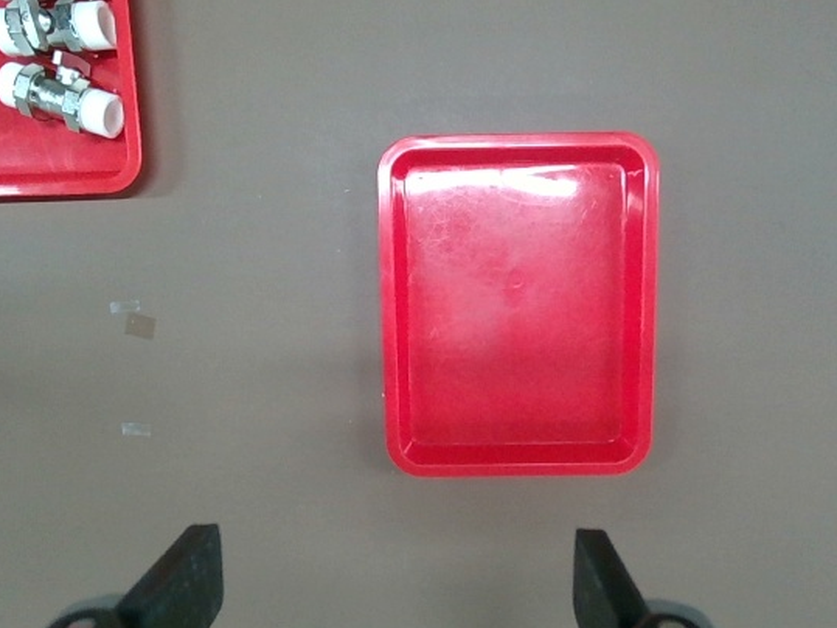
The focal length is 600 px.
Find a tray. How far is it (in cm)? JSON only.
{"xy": [520, 235], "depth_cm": 59.7}
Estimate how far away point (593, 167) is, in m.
0.59
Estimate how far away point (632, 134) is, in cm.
55.9
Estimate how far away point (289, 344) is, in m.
0.62
